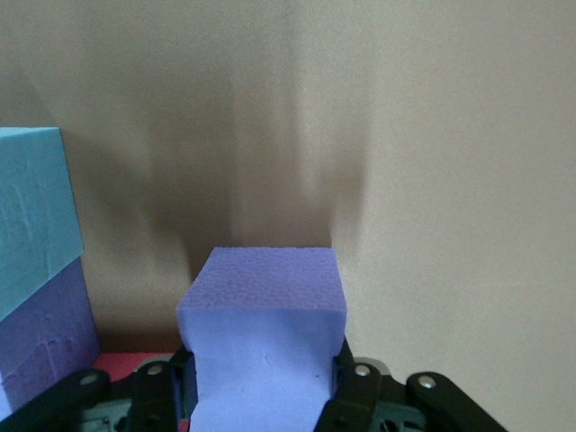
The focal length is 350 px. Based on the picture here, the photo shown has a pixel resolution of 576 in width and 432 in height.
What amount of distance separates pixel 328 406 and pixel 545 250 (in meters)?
0.159

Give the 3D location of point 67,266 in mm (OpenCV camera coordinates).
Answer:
(-103, 22, 160)

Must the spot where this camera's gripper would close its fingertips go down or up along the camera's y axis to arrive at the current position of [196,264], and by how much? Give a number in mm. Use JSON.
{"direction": "up", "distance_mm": 40}

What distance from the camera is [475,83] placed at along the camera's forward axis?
153 millimetres

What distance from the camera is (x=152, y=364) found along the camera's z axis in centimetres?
11.7

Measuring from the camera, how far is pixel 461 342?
0.200 meters

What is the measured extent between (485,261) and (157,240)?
16.8 cm

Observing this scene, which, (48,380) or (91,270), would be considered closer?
(48,380)

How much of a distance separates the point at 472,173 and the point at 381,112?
2.16 inches

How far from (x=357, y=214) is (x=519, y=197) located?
0.268 ft

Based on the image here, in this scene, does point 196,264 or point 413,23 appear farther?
point 196,264

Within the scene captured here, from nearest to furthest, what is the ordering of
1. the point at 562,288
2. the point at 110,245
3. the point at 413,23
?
the point at 413,23
the point at 110,245
the point at 562,288

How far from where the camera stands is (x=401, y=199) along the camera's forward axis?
0.169m

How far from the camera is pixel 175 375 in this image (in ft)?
0.385

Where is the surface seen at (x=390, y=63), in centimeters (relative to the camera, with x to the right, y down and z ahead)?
(4.3, -6.7, 14.9)

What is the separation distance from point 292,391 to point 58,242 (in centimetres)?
11.5

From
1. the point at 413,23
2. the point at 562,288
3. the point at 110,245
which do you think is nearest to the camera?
the point at 413,23

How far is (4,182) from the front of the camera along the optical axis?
119mm

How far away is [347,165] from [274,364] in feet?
0.301

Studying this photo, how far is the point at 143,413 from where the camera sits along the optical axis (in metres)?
0.087

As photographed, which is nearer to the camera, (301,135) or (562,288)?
(301,135)

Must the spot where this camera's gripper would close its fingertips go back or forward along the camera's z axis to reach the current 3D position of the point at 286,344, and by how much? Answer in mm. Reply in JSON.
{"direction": "back", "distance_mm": 43}

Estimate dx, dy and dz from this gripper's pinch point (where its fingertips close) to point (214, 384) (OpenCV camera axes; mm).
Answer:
(-17, -2, -38)

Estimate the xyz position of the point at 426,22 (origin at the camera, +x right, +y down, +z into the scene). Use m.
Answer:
(0.056, -0.082, 0.144)

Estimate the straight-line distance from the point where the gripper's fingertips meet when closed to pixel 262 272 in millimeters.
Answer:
45

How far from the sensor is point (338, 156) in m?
0.161

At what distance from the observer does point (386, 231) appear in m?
0.174
